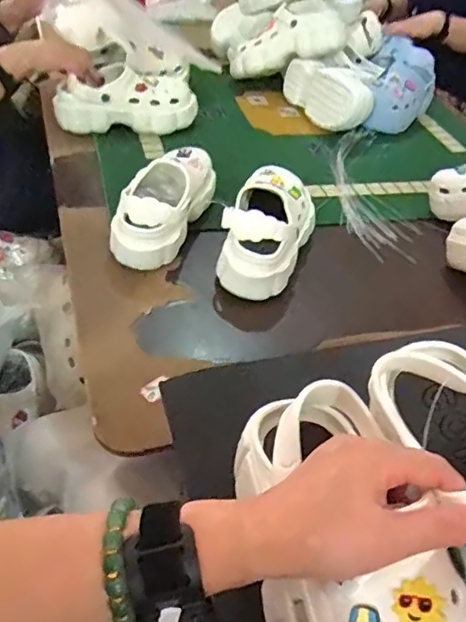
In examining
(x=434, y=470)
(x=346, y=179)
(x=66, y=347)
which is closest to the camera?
(x=434, y=470)

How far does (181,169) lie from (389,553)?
0.615m

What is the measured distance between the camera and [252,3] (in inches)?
49.89

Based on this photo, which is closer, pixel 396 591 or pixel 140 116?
pixel 396 591

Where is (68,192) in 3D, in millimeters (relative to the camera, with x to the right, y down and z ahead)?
(-312, -225, 1022)

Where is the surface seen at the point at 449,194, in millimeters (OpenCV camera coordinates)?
(366, -197, 915)

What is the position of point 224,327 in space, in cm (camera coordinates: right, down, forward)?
(-1.1, 2.2, 71.2)

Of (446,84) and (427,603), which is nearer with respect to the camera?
(427,603)

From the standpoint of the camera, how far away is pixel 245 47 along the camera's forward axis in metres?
1.219

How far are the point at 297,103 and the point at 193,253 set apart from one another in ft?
1.924

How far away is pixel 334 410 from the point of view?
1.318ft

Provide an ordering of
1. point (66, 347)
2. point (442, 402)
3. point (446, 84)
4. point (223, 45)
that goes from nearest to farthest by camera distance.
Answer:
point (442, 402) → point (66, 347) → point (223, 45) → point (446, 84)

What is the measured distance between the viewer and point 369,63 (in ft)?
4.257

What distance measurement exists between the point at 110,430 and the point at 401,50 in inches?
48.37

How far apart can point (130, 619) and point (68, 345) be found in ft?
2.012

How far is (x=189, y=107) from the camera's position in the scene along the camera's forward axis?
109.0 centimetres

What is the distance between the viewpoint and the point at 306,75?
1186 mm

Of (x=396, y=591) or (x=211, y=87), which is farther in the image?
(x=211, y=87)

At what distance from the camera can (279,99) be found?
3.964 feet

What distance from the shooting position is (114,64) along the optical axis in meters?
1.031

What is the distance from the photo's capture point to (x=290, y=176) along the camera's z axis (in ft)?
2.825

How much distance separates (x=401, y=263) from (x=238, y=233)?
302 millimetres

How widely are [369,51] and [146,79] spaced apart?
2.030ft
